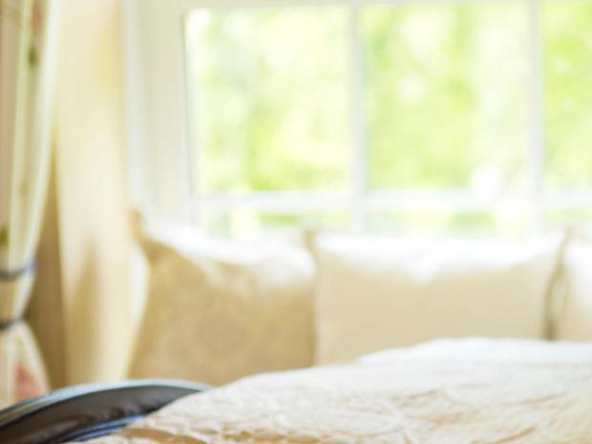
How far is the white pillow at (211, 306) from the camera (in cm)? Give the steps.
Edges: (143, 309), (315, 309)
Physical span ≈ 31.4 cm
Span in the image = 315 − 143 = 172 px
Focal length ≈ 2100 px
Distance from the camera = focal length × physical span ÷ span in the image = 2100 × 31.4 ÷ 172 = 383.4 cm
